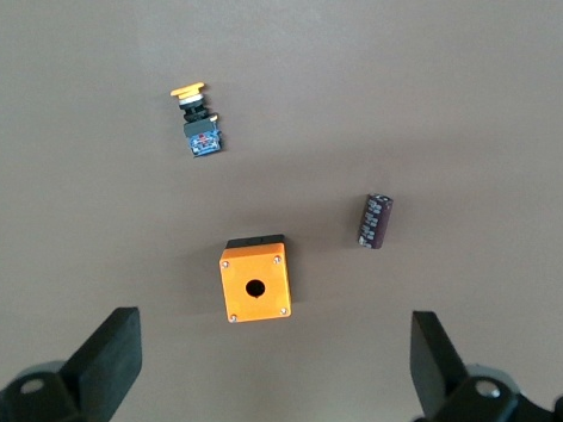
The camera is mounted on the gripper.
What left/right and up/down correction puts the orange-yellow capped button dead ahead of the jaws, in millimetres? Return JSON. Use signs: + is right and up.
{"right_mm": -114, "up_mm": 60}
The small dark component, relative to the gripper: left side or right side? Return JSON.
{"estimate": "right"}
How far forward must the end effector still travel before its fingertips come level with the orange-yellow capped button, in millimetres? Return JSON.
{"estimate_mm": 368}
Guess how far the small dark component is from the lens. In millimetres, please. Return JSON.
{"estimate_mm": 546}
